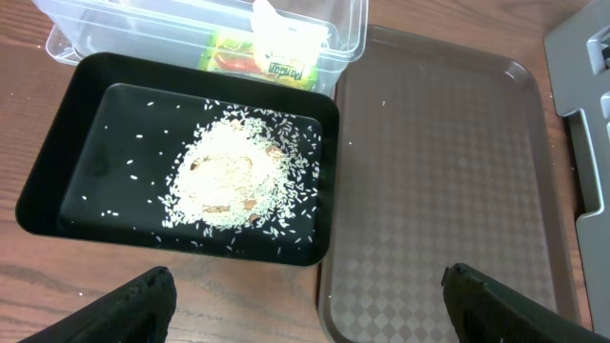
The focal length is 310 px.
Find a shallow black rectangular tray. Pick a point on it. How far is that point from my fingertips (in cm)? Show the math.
Where the fingertips would meet: pixel (304, 281), depth ≈ 9.5 cm
Shallow black rectangular tray: pixel (105, 113), depth ≈ 33.2 cm
Ahead = object depth − fingertip depth = 33.2 − 9.5 = 23.7 cm
Right of the fingertips ≈ -21.7 cm
Down from the fingertips ≈ -9.7 cm
Total distance = √(ahead² + right² + down²) = √(23.7² + (-21.7)² + (-9.7)²) = 33.6 cm
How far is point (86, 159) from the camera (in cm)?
31.3
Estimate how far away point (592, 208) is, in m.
0.39
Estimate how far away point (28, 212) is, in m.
0.26
